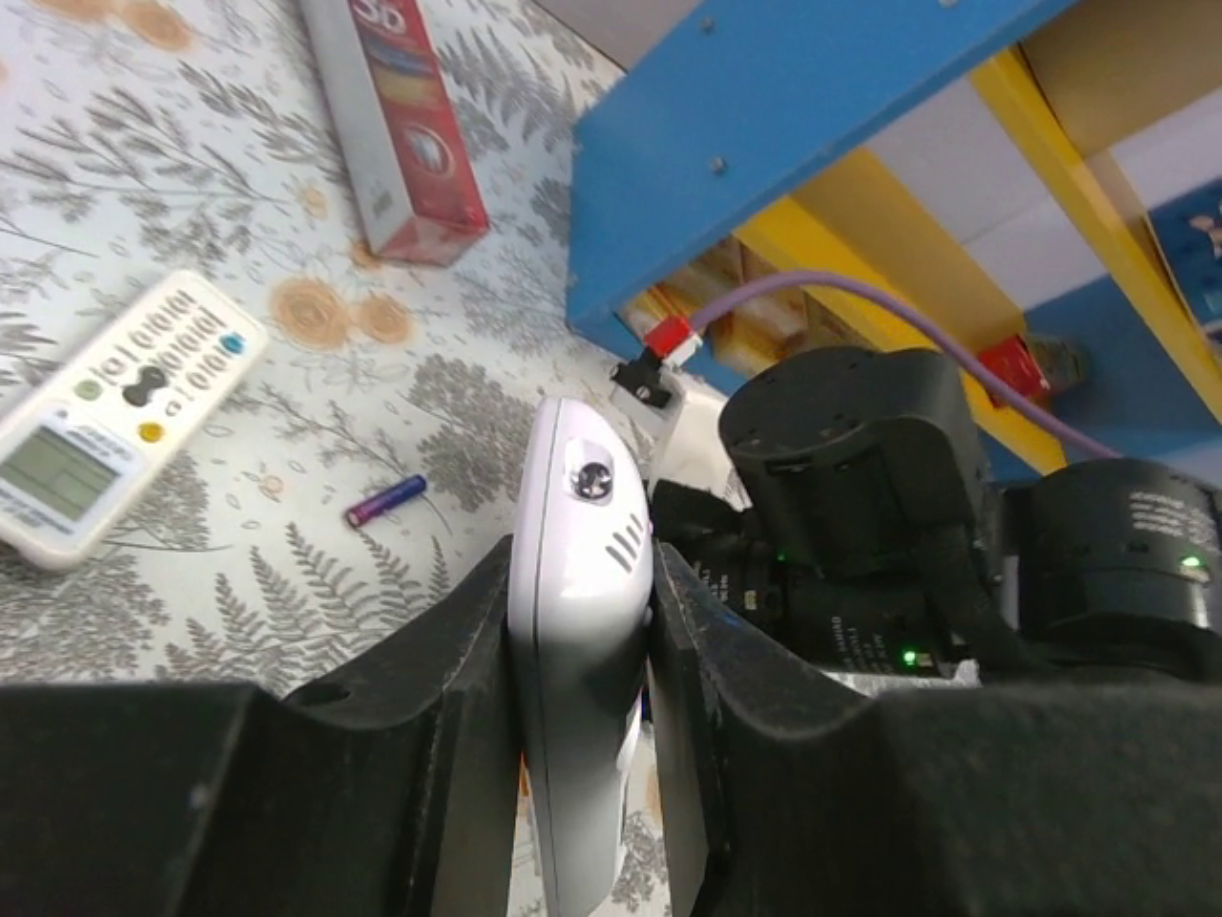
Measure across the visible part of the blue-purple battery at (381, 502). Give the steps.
Actual size ~ 4.3 cm
Endpoints: (348, 520), (425, 481)
Size in pixels = sqrt((425 - 348)**2 + (520 - 481)**2) = 86 px
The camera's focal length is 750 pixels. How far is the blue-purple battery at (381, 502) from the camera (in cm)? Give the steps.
Distance = focal length * actual size / size in pixels = 750 * 4.3 / 86 = 37.5 cm
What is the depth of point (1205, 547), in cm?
21.6
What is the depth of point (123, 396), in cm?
27.8
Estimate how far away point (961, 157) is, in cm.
77.5
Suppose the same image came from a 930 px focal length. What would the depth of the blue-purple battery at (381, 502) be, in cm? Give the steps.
Distance = focal length * actual size / size in pixels = 930 * 4.3 / 86 = 46.5 cm
